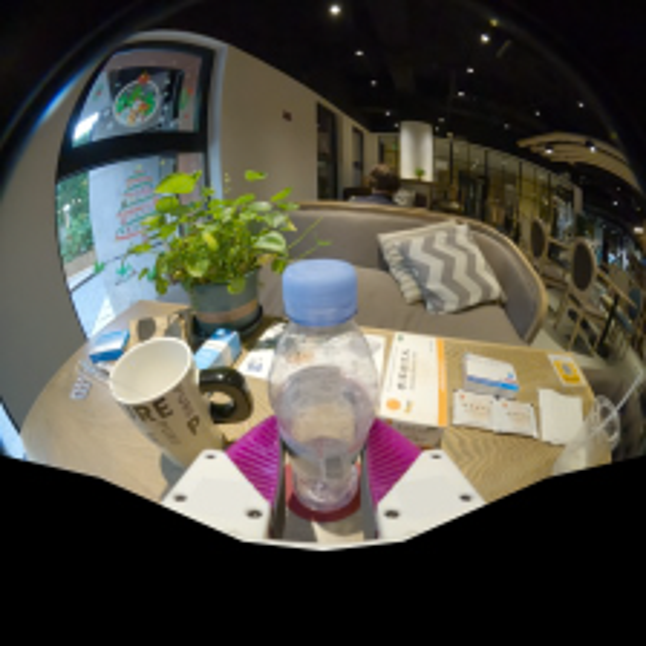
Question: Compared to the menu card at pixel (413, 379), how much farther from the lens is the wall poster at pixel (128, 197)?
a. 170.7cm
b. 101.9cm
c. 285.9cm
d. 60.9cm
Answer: d

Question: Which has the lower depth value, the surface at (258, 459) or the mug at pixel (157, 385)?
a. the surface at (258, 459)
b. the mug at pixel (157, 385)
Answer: a

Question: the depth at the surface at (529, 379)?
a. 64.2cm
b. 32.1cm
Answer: b

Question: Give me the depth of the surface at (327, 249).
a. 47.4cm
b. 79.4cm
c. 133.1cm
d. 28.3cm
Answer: c

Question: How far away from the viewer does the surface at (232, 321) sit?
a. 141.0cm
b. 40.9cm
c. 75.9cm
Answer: b

